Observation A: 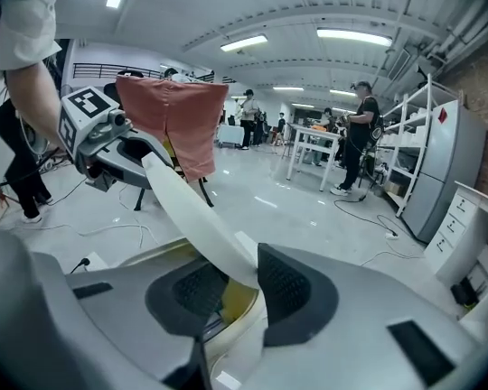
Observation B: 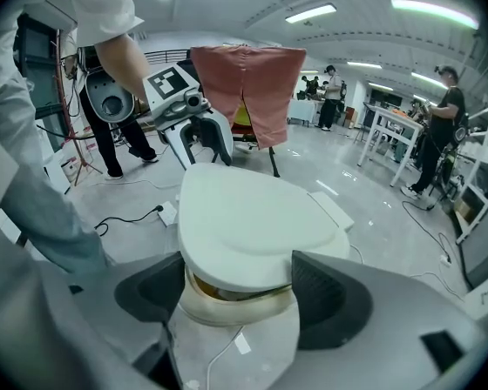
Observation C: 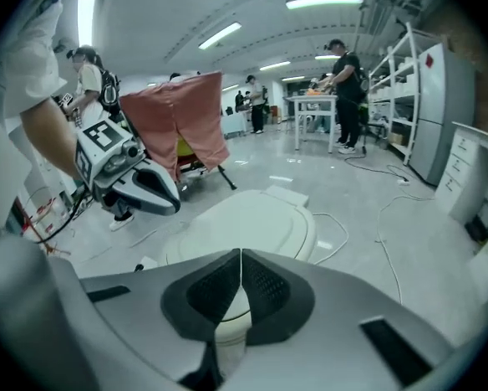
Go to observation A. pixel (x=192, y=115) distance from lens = 66 centimetres.
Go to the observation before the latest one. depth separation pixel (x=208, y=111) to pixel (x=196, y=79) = 95 centimetres.
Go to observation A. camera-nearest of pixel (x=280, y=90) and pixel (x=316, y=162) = Pixel (x=316, y=162).
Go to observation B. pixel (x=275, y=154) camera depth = 152 centimetres.
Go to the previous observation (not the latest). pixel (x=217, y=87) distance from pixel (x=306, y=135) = 241 centimetres.
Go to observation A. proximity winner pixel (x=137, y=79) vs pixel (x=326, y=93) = Pixel (x=137, y=79).
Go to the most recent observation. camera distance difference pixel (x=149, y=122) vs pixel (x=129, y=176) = 42 centimetres.
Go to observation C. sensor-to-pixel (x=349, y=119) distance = 132 centimetres.
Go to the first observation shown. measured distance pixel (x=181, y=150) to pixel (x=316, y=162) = 396 centimetres.
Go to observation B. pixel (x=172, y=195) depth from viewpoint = 85 centimetres.
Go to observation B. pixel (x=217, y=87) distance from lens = 63 centimetres.
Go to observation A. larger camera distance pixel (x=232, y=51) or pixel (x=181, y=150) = Pixel (x=232, y=51).
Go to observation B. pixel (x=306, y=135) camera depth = 246 centimetres.
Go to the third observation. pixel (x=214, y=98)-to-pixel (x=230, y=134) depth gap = 313 centimetres.
